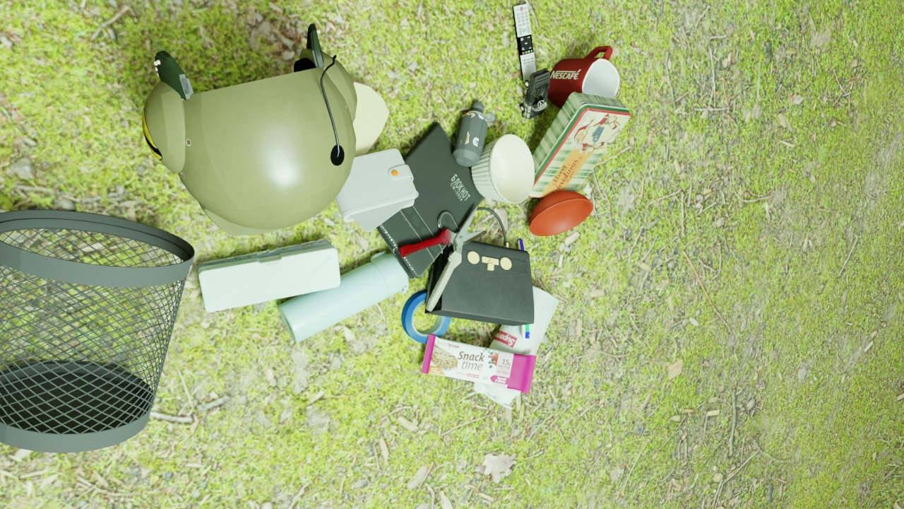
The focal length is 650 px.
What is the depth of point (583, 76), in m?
1.093
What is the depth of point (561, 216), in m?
1.164
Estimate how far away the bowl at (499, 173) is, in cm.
109.6
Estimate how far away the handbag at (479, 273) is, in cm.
112.8
